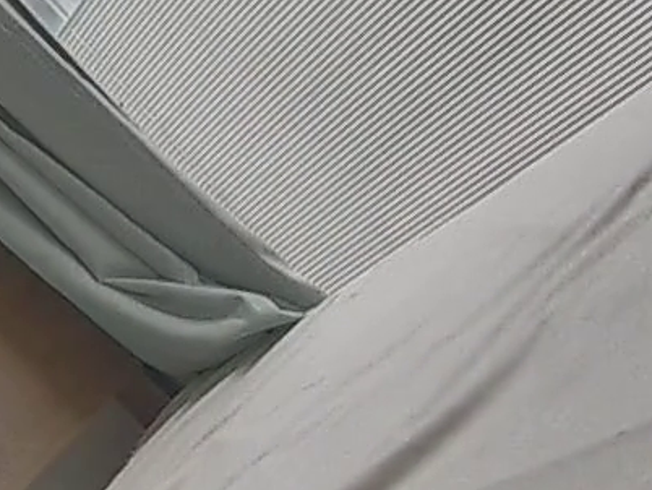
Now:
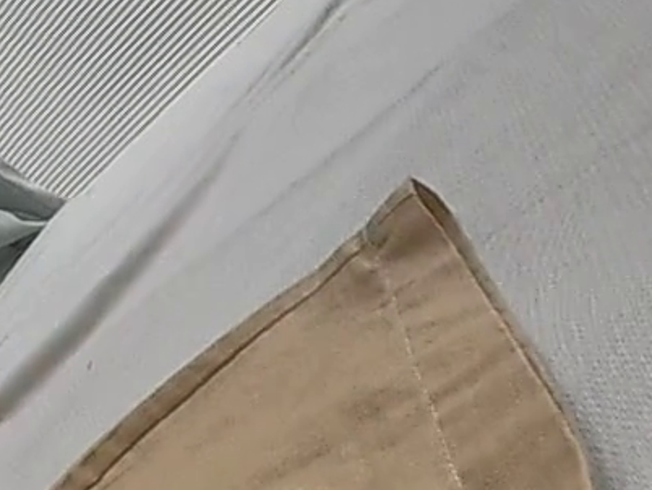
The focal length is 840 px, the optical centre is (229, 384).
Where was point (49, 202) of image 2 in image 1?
[308, 294]
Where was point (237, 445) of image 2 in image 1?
out of view
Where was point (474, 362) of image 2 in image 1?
out of view
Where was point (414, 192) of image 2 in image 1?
out of view
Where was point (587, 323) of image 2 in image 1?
out of view
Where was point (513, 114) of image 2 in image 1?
out of view
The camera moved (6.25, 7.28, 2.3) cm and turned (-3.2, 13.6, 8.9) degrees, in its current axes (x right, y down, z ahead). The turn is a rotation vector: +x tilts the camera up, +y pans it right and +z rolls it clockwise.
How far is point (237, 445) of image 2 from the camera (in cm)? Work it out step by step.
In image 1: out of view, so can't triangulate
Depth by eye ~ 22.5 cm
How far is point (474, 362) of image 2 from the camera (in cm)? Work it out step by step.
In image 1: out of view, so can't triangulate
Depth by eye ~ 17.1 cm
